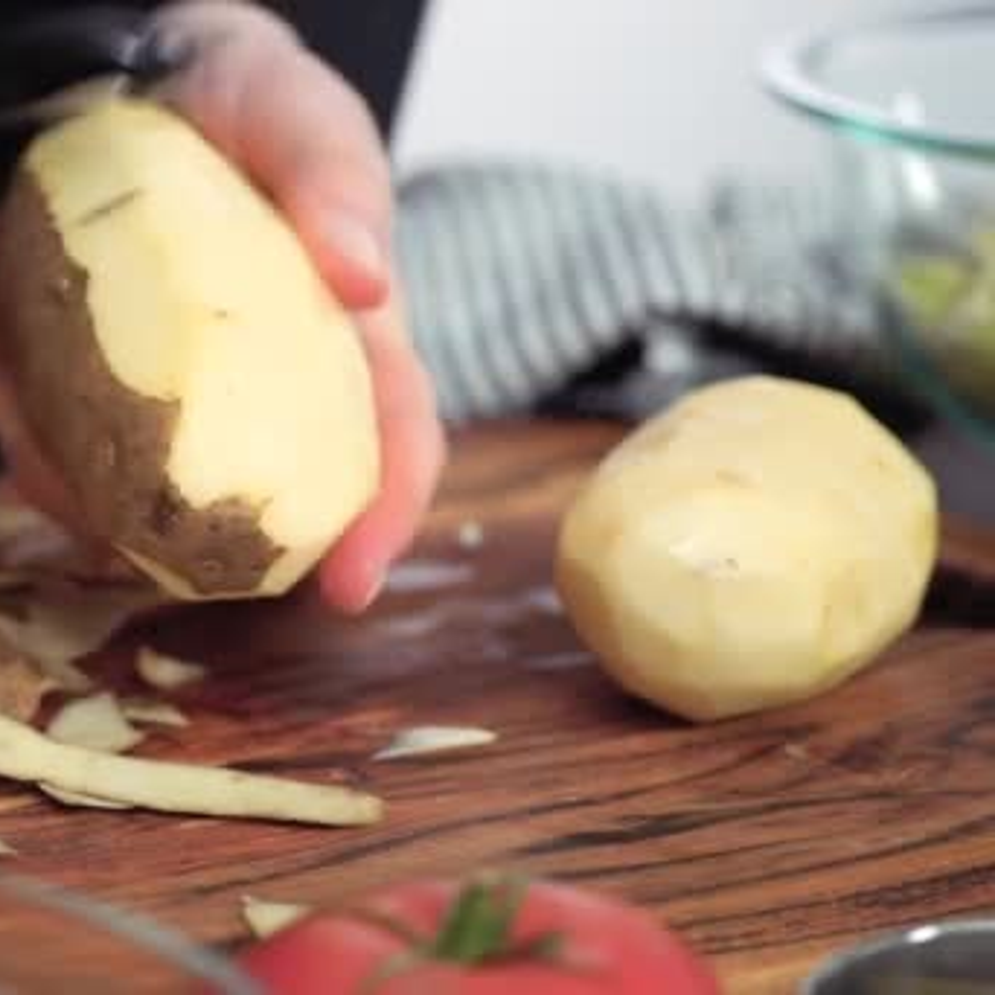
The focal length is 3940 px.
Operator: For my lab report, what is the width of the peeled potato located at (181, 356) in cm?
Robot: 7 cm
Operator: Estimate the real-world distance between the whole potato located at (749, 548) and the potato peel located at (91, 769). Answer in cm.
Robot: 15 cm
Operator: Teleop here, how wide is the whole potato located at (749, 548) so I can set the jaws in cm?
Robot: 7 cm
